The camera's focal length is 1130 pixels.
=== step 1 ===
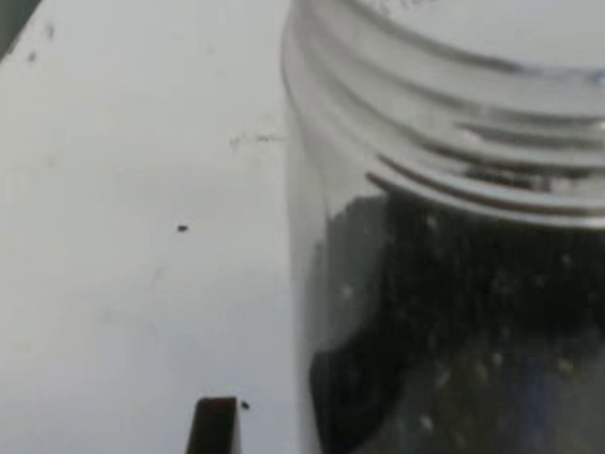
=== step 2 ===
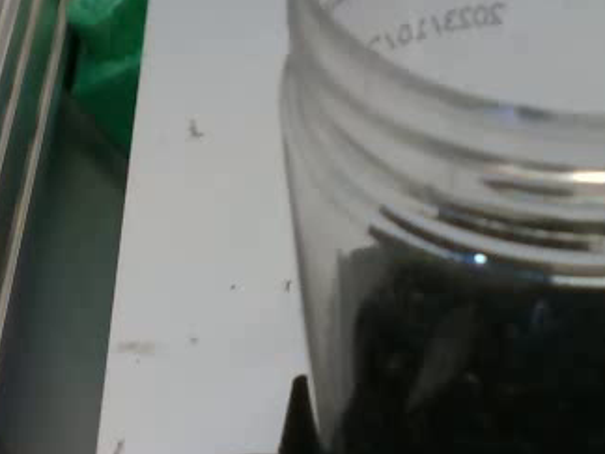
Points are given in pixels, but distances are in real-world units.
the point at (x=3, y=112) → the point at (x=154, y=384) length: 12.6 inches
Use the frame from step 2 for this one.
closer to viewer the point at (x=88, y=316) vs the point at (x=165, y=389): The point at (x=165, y=389)
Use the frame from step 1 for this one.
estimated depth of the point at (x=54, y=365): 12.3 inches
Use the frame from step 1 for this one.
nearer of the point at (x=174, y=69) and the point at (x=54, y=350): The point at (x=54, y=350)
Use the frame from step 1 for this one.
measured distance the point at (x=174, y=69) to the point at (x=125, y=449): 6.2 inches
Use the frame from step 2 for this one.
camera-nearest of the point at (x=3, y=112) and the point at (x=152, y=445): The point at (x=152, y=445)
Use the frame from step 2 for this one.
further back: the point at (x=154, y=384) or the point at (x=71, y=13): The point at (x=71, y=13)
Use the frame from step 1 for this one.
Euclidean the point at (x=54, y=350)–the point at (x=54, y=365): 0.2 inches
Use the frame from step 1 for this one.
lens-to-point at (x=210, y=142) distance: 14.7 inches
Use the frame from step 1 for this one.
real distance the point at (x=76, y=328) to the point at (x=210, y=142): 3.3 inches
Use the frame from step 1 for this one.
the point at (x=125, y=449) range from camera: 11.5 inches
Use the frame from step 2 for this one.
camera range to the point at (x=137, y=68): 32.4 inches
